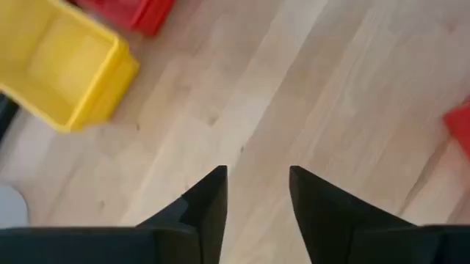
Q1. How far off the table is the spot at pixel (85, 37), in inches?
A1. approx. 0.7 inches

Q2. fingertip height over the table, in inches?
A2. approx. 7.0 inches

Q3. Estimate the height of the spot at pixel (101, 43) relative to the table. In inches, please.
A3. approx. 0.7 inches

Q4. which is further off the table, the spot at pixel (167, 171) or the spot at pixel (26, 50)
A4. the spot at pixel (26, 50)

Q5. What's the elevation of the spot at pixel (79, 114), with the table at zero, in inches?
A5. approx. 2.7 inches

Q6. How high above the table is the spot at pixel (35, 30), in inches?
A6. approx. 1.3 inches

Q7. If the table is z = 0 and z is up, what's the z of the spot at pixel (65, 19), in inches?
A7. approx. 1.0 inches

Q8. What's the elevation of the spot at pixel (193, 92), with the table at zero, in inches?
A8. approx. 0.0 inches

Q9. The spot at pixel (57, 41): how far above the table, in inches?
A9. approx. 0.7 inches

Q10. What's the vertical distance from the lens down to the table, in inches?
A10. approx. 11.3 inches

